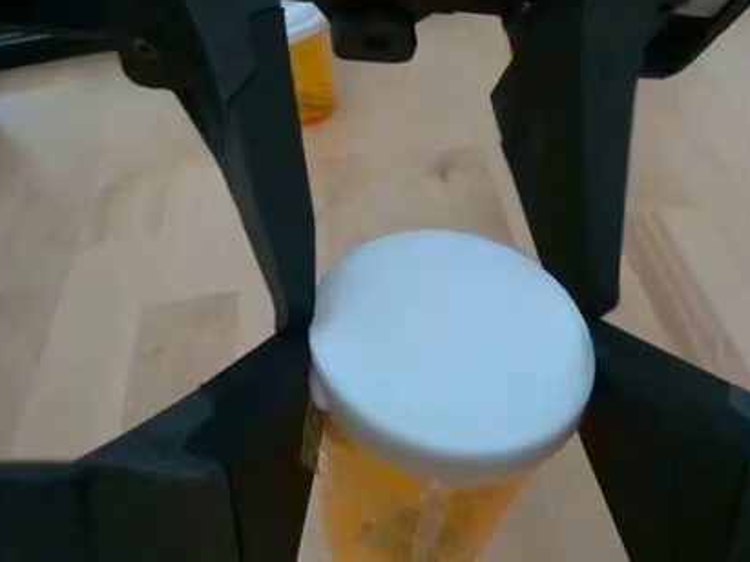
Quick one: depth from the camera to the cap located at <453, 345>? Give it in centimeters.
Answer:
9.2
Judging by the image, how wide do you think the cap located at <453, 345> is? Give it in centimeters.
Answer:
4.3
